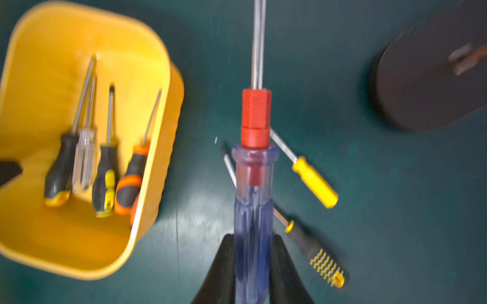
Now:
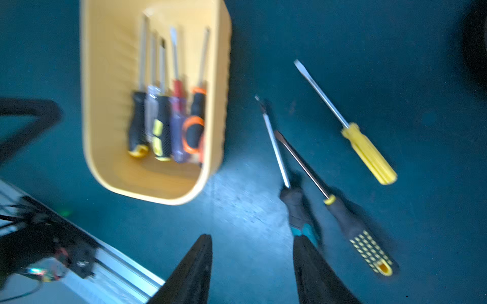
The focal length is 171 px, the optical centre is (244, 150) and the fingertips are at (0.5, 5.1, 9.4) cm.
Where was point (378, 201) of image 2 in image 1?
[327, 219]
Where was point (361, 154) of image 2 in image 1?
[309, 183]
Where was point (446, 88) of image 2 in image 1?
[361, 124]
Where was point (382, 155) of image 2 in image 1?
[326, 181]
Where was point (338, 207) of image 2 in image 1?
[297, 232]
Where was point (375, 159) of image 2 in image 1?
[320, 187]
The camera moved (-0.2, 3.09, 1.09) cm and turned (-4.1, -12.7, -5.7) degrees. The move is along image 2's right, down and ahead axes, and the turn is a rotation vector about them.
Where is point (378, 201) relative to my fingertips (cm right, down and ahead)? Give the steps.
In image 1: (327, 219)
Lens distortion: small
With the camera's turn undone = (327, 219) rotated by (4.1, 12.7, 5.7) degrees = (369, 224)
Shift in y = 224 - 201 = 23 px
Pixels from centre = 224 - 150 = 74 px
Depth = (focal length · move down - pixels from centre · move ahead) / shift = (171 · 3.09 - 74 · 1.09) / 23 = (528.39 - 80.66) / 23 = 447.73 / 23 = 19.5 cm
Right of the camera ≈ 15.3 cm
Down from the camera ≈ 5.5 cm
From the fingertips = (right, down, depth) - fingertips = (15.3, 5.5, 19.5) - (0.5, 5.1, 9.4) = (14.8, 0.4, 10.1) cm
Is that point where the fingertips would close? no
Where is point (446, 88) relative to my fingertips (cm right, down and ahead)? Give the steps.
In image 1: (361, 124)
Lens distortion: small
With the camera's turn undone = (361, 124) rotated by (4.1, 12.7, 5.7) degrees = (433, 121)
Shift in y = 121 - 88 = 33 px
Pixels from centre = 121 - 150 = -29 px
Depth = (focal length · move down - pixels from centre · move ahead) / shift = (171 · 3.09 - (-29) · 1.09) / 33 = (528.39 - (-31.61)) / 33 = 560 / 33 = 17.0 cm
Right of the camera ≈ 20.2 cm
Down from the camera ≈ -5.8 cm
From the fingertips = (right, down, depth) - fingertips = (20.2, -5.8, 17.0) - (0.5, 5.1, 9.4) = (19.7, -10.9, 7.6) cm
Is that point where the fingertips would close? no
